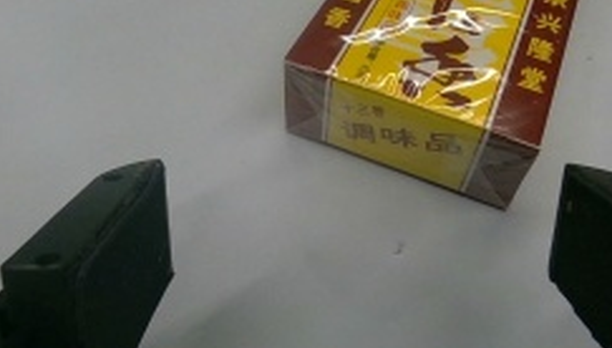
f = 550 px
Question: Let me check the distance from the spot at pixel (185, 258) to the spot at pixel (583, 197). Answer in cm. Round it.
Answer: ~8 centimetres

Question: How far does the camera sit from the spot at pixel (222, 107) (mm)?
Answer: ~148 millimetres

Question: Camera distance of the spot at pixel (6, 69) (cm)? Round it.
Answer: ~16 centimetres

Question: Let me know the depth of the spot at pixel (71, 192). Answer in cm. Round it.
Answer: ~13 centimetres

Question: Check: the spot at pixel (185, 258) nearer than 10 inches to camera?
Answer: yes

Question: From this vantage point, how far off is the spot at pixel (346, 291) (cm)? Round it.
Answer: ~12 centimetres

